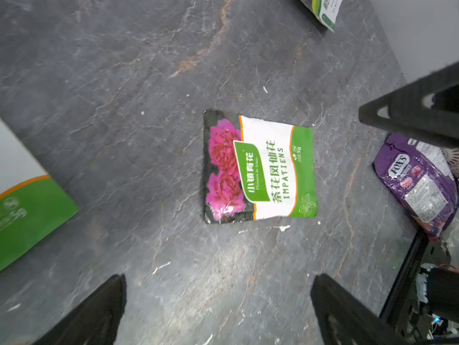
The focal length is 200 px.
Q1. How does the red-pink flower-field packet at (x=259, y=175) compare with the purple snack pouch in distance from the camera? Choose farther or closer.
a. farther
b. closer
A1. b

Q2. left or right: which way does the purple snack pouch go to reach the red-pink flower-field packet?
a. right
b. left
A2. b

